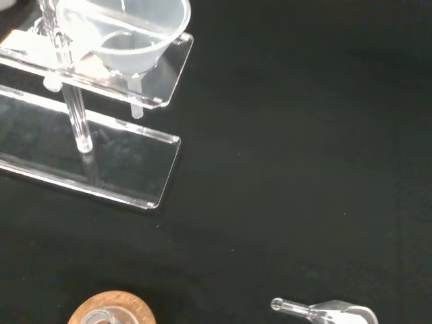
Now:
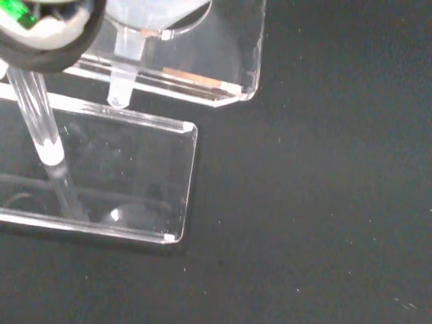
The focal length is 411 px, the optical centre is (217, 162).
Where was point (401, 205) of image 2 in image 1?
[319, 205]
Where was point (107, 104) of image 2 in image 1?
[125, 120]
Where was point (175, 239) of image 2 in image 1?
[153, 206]
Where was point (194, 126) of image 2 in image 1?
[179, 139]
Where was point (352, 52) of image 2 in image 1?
[302, 99]
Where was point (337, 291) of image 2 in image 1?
[259, 253]
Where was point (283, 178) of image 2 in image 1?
[235, 178]
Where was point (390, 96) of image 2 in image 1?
[326, 131]
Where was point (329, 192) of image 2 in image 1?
[267, 190]
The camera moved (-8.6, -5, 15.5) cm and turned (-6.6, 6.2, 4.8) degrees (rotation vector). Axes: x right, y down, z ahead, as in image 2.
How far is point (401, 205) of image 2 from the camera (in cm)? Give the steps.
Match in image 1: (319, 205)
Lens distortion: small
Without the rotation = (319, 205) rotated by (6.6, -6.2, -4.8) degrees = (274, 150)
Shift in x = 274 - 401 = -127 px
Pixels from centre = 274 - 217 = 57 px
Depth = (focal length * move right - pixels from centre * move ahead) / shift = (411 * (-8.6) - 57 * 15.5) / (-127) = (-3534.6 - 883.5) / (-127) = -4418.1 / (-127) = 34.8 cm
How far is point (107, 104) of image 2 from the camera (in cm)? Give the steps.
Match in image 1: (125, 120)
Lens distortion: small
Without the rotation = (125, 120) rotated by (6.6, -6.2, -4.8) degrees = (69, 79)
Shift in x = 69 - 107 = -38 px
Pixels from centre = 69 - 217 = -148 px
Depth = (focal length * move right - pixels from centre * move ahead) / shift = (411 * (-8.6) - (-148) * 15.5) / (-38) = (-3534.6 - (-2294)) / (-38) = -1240.6 / (-38) = 32.6 cm
